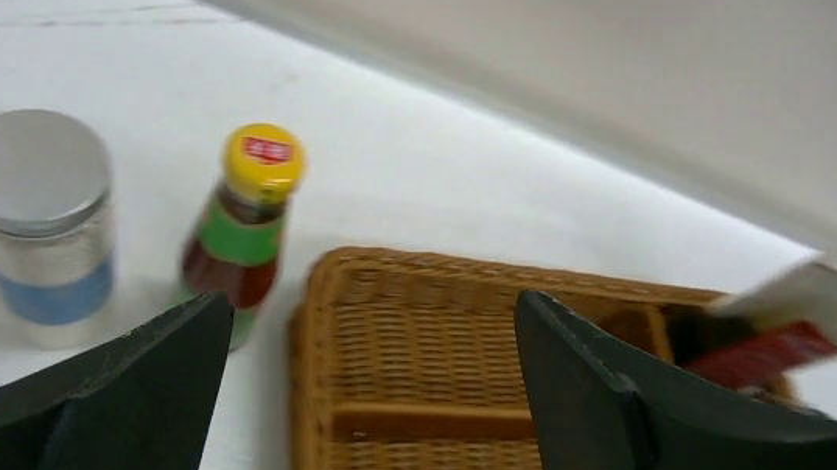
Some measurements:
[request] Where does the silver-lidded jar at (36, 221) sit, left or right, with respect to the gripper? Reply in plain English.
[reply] To bring the tool in line with the silver-lidded jar at (36, 221), nudge it left.
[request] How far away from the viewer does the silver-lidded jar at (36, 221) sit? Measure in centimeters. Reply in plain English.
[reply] The silver-lidded jar at (36, 221) appears at a camera distance of 23.8 centimeters.
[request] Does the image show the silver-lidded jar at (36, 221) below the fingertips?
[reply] No.
